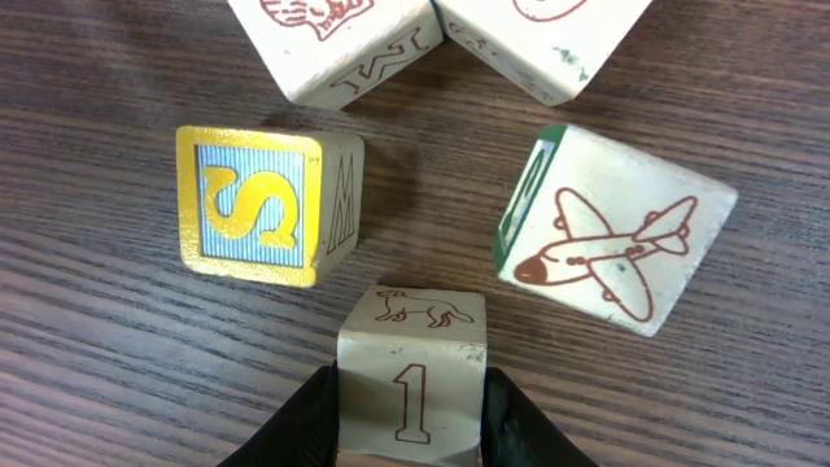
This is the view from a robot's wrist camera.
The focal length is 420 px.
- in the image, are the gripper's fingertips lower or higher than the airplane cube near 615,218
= Lower.
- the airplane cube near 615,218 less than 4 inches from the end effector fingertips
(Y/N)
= Y.
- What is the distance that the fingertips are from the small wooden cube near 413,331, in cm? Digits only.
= 1.5
